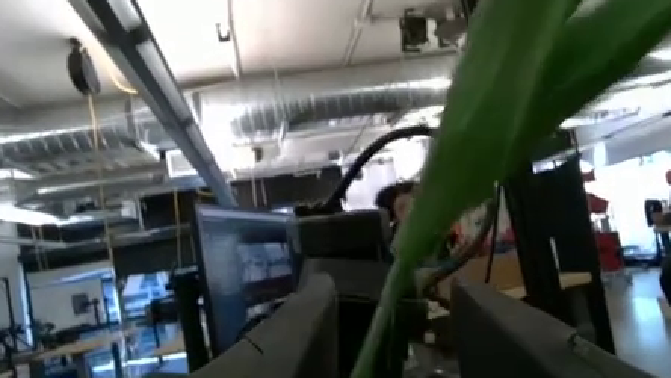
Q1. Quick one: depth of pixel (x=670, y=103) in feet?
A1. 15.7

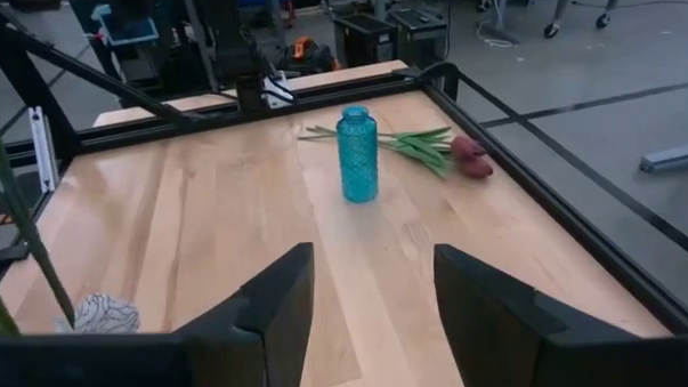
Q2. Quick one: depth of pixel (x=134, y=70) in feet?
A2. 8.5

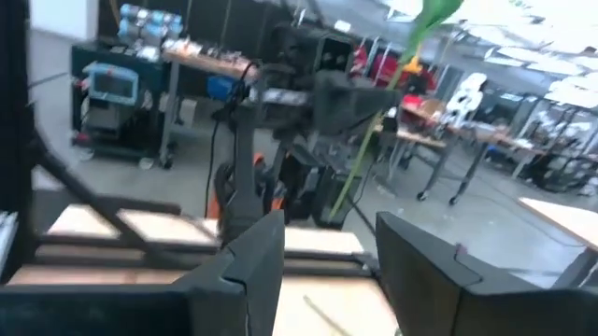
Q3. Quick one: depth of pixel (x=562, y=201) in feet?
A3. 17.4

